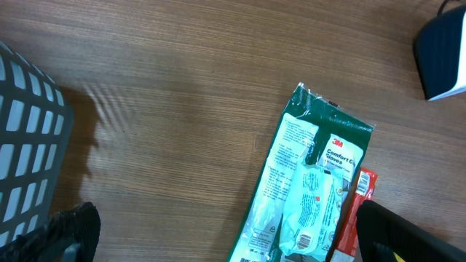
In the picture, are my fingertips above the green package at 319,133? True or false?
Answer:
false
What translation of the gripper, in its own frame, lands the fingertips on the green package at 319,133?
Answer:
right by 11.8 cm, down by 7.3 cm, forward by 22.0 cm
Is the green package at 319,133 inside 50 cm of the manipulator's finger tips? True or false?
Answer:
true
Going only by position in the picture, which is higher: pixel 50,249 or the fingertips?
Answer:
the fingertips
